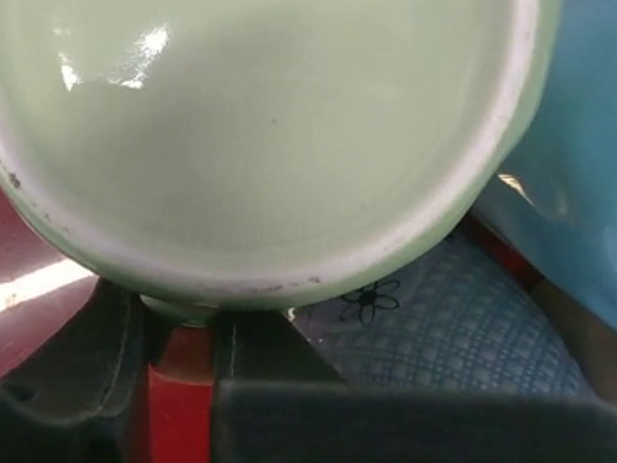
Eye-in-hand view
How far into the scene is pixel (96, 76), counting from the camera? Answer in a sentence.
I'd say 0.085 m.
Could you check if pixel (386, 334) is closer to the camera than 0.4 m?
Yes.
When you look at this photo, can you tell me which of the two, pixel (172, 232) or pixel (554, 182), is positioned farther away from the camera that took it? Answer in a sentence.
The farther one is pixel (554, 182).
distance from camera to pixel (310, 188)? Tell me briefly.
Maybe 0.090 m.
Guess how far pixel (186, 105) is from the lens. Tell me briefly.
About 0.087 m.
